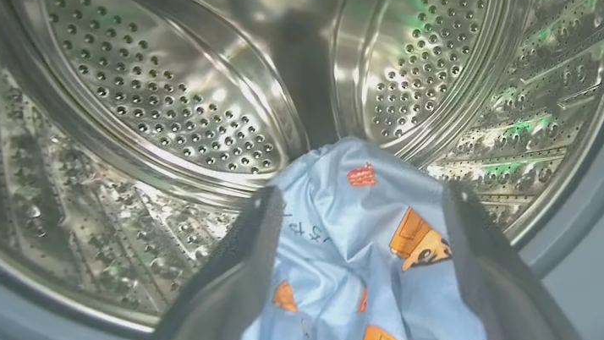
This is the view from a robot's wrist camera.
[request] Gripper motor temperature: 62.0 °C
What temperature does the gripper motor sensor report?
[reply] 62.0 °C
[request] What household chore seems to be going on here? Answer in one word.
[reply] Laundry
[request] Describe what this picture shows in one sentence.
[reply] A gripper with two dark fingers holds a light blue cloth with orange printed designs inside a shiny, perforated metal washing machine drum.
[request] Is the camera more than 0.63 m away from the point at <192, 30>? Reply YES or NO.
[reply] NO
